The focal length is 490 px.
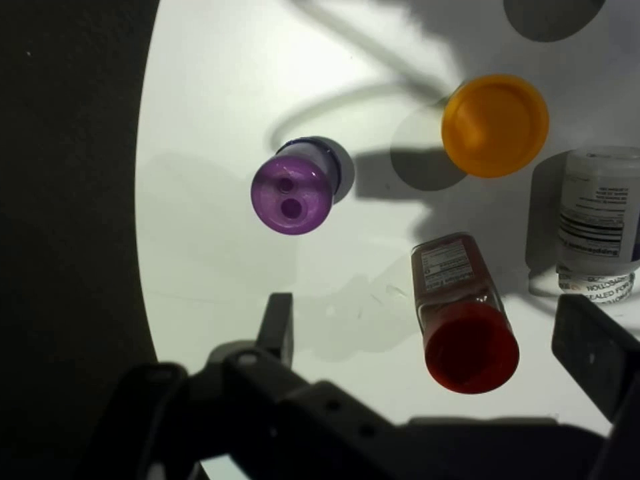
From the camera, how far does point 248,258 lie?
1.158 ft

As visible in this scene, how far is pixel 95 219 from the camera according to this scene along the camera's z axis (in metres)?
1.297

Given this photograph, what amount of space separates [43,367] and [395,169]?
1568 mm

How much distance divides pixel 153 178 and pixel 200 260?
66mm

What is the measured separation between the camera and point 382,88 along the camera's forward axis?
0.964ft

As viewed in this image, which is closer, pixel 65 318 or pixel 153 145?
pixel 153 145

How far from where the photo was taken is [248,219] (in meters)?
0.341

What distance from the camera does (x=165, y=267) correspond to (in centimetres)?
36.6

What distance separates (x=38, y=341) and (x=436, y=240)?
151.2 centimetres

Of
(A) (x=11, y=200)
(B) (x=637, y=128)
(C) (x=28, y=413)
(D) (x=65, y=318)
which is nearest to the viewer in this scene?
(B) (x=637, y=128)

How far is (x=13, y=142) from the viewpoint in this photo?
1235 mm

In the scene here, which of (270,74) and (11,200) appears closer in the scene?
(270,74)

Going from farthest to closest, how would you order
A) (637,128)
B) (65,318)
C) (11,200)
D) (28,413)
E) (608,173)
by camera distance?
(28,413) → (65,318) → (11,200) → (637,128) → (608,173)

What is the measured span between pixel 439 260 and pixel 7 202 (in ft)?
4.432

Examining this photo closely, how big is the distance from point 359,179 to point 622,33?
0.167 metres

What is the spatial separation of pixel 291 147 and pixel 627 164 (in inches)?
7.16

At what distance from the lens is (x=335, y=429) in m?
0.084

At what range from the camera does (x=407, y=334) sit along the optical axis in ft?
1.175

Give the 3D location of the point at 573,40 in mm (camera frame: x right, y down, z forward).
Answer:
(141, -111, 270)

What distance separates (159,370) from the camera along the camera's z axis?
10.8 cm

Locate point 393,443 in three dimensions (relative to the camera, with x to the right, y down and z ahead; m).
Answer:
(0.012, 0.034, 0.080)

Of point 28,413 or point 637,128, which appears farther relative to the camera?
point 28,413

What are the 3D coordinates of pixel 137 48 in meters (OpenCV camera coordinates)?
(-0.406, -0.428, 1.106)
